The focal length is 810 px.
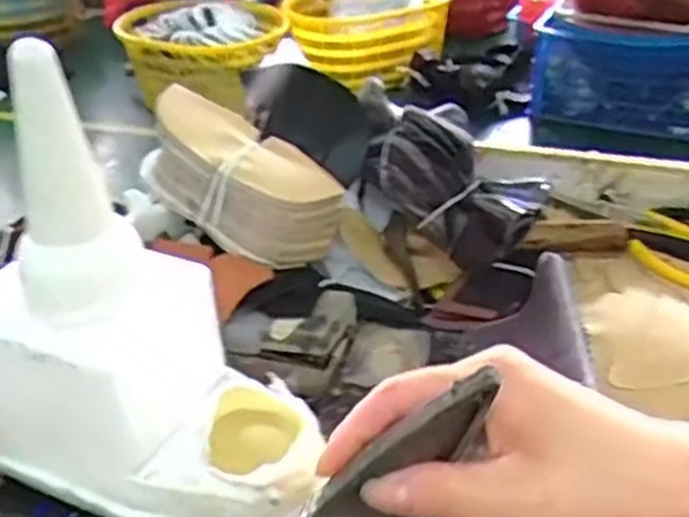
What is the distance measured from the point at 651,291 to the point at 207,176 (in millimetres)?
333

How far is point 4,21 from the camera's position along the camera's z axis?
7.906 ft

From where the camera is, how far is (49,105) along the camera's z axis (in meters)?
0.388

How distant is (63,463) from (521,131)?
2.051m

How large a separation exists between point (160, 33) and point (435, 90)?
0.793 metres

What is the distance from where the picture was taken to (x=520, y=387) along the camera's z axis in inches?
11.35

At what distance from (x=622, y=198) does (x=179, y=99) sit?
368 mm

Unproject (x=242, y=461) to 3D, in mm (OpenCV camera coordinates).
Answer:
(-60, 120, 479)

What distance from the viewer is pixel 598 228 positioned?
0.629 metres

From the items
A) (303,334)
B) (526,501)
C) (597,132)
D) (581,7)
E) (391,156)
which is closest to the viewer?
(526,501)

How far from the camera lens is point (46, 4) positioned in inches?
95.54

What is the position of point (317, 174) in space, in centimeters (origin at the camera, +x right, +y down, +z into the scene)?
(-2.0, -6.3, 60.5)

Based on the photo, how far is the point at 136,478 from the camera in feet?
1.465

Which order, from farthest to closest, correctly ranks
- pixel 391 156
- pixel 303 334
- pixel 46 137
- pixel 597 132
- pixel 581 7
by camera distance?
1. pixel 597 132
2. pixel 581 7
3. pixel 391 156
4. pixel 303 334
5. pixel 46 137

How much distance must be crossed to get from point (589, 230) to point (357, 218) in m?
0.180

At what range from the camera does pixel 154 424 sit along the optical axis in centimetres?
43.3

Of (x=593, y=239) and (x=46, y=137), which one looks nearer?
(x=46, y=137)

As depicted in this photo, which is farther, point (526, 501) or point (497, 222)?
point (497, 222)

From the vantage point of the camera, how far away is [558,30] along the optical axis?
207.4 centimetres

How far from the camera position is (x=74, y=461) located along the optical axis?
462 mm

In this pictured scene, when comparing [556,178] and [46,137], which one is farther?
[556,178]

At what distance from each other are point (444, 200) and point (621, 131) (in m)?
1.821

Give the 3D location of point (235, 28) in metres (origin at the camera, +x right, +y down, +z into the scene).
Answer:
(-0.280, -0.595, 2.111)
